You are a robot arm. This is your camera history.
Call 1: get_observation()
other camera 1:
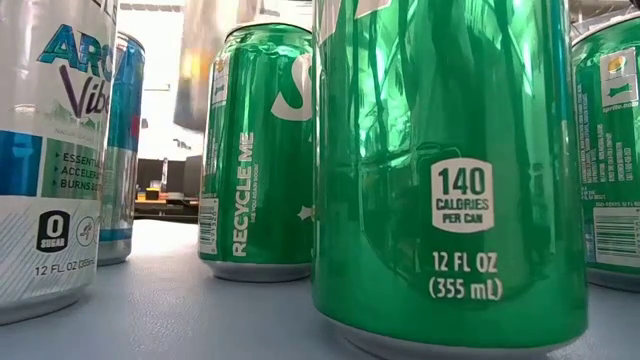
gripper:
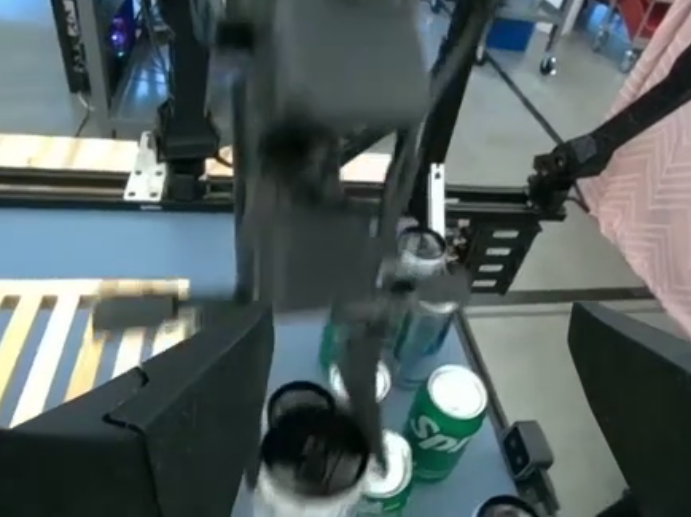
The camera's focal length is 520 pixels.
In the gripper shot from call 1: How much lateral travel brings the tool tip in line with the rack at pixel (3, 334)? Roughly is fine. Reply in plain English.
Close to 29 cm left.

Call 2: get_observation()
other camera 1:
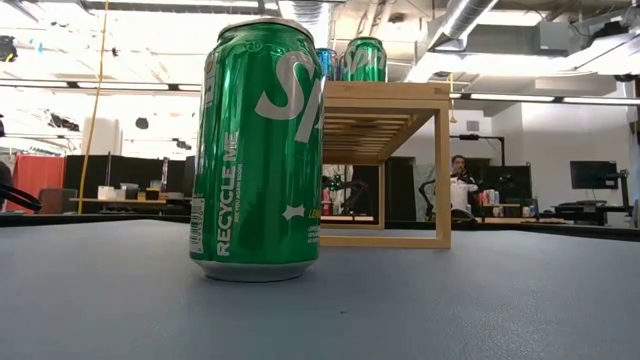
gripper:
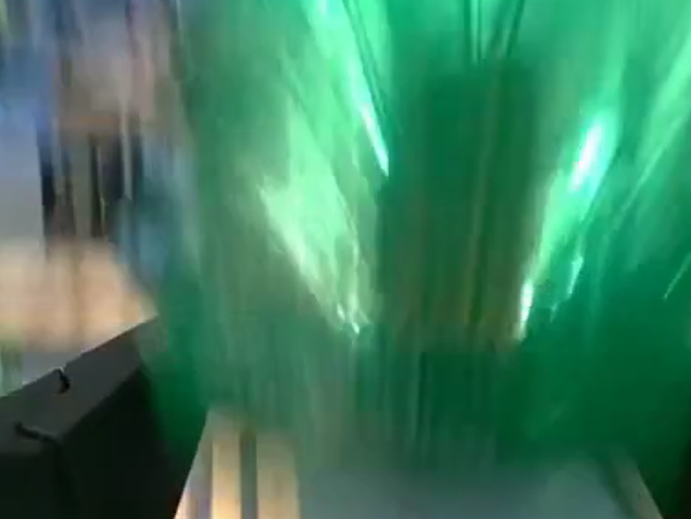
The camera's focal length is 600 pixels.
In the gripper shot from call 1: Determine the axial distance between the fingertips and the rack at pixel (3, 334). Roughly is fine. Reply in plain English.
23 cm more.

